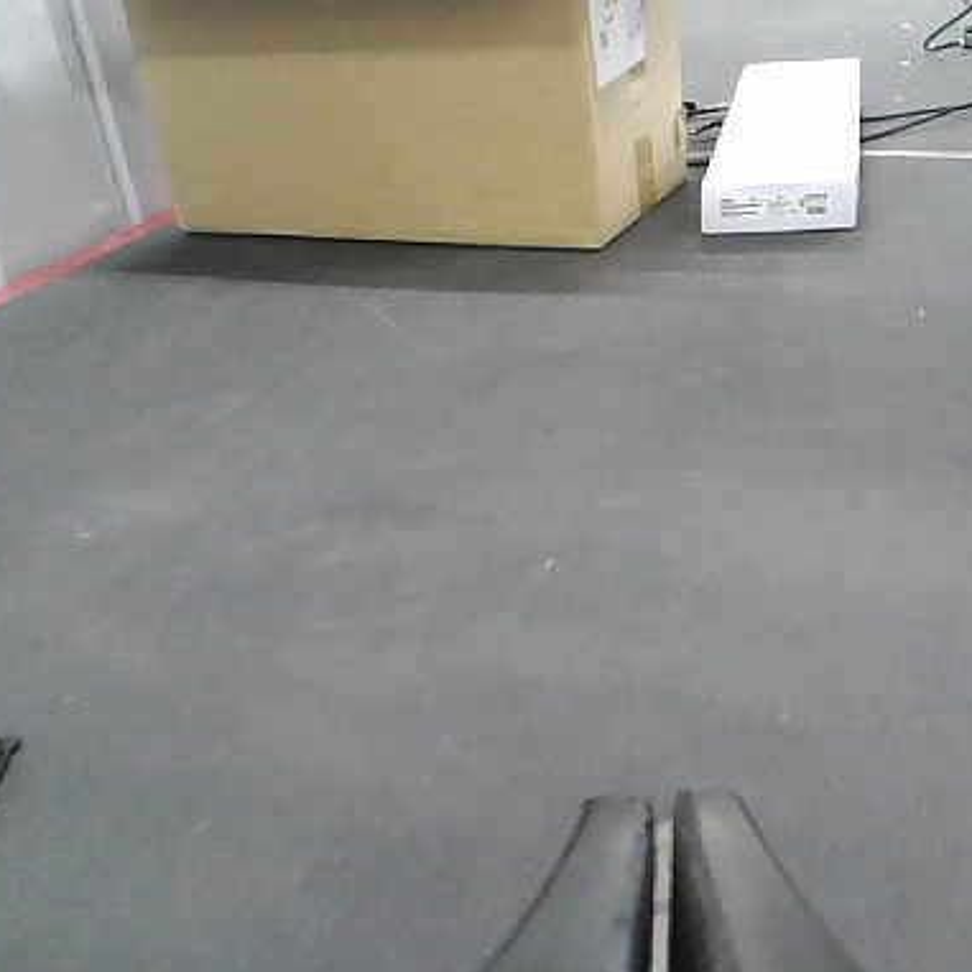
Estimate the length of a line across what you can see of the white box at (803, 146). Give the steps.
Physical span ≈ 13.8 cm
Endpoints: (716, 149), (858, 145)
Apparent span = √((858 - 716)² + (149 - 145)²) = 142 px
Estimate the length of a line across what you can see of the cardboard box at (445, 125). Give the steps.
Physical span ≈ 51.3 cm
Endpoints: (154, 125), (684, 125)
Apparent span = 684 - 154 = 530 px
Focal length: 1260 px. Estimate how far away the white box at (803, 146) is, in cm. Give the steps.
Distance from the camera = focal length × physical span / apparent span = 1260 × 13.8 / 142 = 122.5 cm
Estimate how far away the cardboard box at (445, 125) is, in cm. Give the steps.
Distance from the camera = focal length × physical span / apparent span = 1260 × 51.3 / 530 = 122.0 cm
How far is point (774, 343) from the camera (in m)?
0.914
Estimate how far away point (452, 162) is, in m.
1.138
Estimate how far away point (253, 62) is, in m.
1.150
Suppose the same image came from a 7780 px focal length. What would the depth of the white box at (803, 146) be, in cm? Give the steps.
Distance from the camera = focal length × physical span / apparent span = 7780 × 13.8 / 142 = 756.1 cm
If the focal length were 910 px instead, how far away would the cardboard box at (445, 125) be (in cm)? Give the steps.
Distance from the camera = focal length × physical span / apparent span = 910 × 51.3 / 530 = 88.1 cm
